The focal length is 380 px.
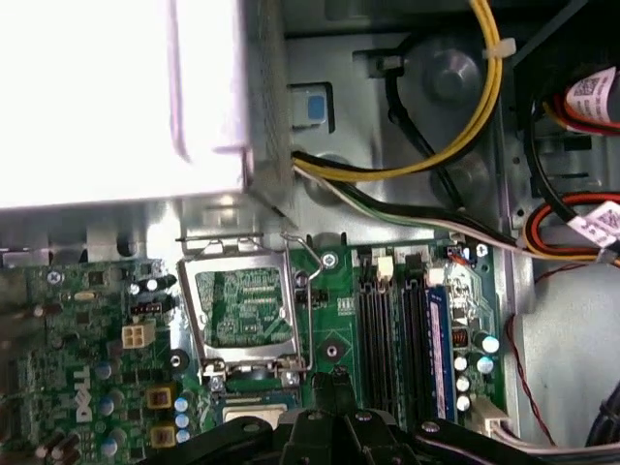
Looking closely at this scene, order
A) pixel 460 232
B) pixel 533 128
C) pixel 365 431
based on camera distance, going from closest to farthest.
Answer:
pixel 365 431 → pixel 533 128 → pixel 460 232

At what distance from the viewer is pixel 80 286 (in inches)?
7.27

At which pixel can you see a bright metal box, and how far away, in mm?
[126,97], 43 mm

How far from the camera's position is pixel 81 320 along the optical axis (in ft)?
0.605

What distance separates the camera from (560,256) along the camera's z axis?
16.2cm

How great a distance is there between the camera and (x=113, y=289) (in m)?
0.184

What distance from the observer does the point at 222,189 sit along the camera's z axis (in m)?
0.043

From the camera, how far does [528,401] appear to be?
7.50 inches

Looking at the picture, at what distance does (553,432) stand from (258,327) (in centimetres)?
16.2

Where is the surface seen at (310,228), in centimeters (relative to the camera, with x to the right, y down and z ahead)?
(0.0, -0.5, 19.4)

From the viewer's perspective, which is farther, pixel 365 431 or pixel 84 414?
pixel 84 414

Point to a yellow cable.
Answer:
(480, 115)

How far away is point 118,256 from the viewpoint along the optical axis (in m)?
0.192

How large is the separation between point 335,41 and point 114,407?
0.212 meters

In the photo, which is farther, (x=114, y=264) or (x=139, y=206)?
(x=114, y=264)

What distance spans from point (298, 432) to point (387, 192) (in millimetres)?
130

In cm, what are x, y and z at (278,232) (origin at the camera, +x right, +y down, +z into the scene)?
(-1.5, -0.2, 18.2)

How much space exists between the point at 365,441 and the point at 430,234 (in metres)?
0.120

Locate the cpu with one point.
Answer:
(250, 417)

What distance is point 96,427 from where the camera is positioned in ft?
0.601
